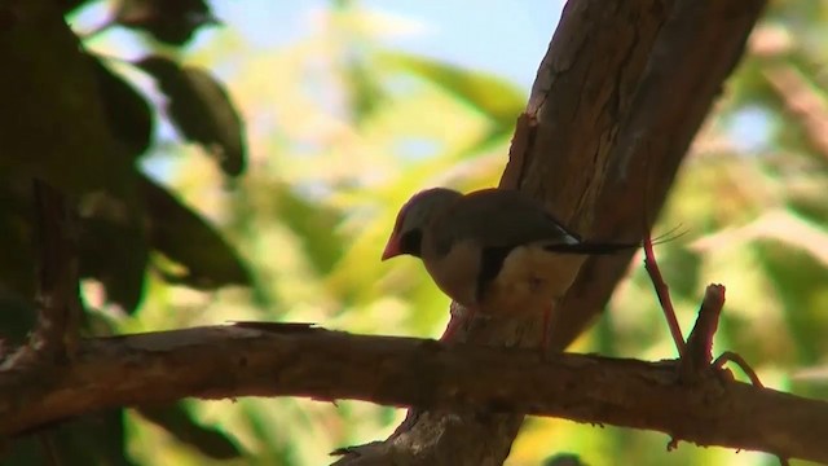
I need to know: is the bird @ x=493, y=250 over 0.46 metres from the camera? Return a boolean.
True
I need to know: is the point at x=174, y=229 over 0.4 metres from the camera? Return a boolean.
True
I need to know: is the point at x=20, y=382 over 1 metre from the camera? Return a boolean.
False
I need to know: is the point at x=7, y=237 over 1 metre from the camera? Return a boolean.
False
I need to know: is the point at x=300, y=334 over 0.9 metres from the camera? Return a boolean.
False
